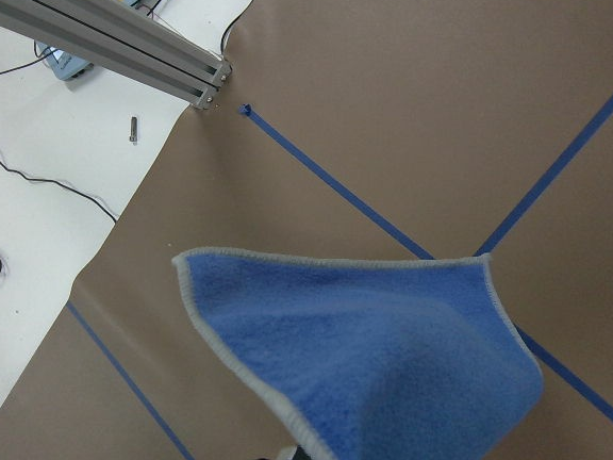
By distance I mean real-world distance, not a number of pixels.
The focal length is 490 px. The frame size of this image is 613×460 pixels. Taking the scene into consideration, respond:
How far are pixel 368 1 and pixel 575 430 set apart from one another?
486mm

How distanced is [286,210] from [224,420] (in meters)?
0.276

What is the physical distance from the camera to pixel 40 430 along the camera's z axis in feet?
2.482

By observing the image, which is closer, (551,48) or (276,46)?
(551,48)

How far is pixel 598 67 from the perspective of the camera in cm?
45.8

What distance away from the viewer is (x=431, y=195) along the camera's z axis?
0.519m

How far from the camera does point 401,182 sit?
20.96 inches

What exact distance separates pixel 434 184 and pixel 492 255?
91 millimetres

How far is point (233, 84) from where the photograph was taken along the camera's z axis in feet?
2.030

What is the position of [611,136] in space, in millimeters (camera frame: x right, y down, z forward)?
(280, -86, 453)

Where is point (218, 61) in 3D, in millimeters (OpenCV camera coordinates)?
(-107, -206, 594)

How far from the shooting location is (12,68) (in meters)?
0.962

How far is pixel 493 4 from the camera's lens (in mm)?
496

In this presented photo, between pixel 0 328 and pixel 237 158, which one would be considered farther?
pixel 0 328

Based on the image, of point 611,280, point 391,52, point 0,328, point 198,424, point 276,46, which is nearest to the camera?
point 611,280

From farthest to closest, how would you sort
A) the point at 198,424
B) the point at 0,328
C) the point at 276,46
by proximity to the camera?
the point at 0,328 → the point at 198,424 → the point at 276,46

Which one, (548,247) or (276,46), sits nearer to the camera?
(548,247)

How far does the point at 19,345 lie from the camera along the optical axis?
36.96 inches

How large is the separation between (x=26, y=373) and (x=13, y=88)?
0.557m

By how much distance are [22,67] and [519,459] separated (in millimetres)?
1046

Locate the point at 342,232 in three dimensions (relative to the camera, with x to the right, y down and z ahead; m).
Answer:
(0.040, 0.003, 0.559)

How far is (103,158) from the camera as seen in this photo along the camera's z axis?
0.855m

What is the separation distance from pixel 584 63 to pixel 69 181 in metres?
0.817
